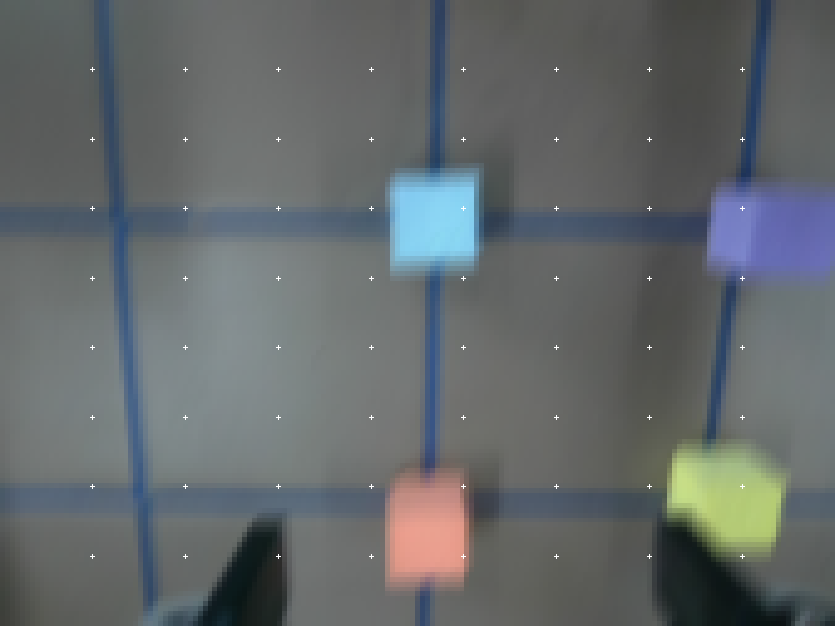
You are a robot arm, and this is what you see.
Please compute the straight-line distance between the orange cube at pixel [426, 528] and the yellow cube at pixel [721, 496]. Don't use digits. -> Twenty-three centimetres
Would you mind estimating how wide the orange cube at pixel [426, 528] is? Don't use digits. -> Six centimetres
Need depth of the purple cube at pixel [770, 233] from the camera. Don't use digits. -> Forty-one centimetres
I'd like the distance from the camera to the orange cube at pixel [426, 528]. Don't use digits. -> Forty-seven centimetres
